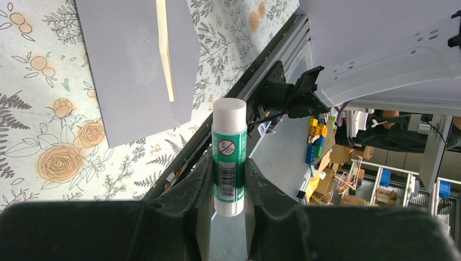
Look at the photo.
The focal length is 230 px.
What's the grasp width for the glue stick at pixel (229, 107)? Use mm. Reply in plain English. Side to side, the width of the glue stick at pixel (229, 107) is about 18mm.
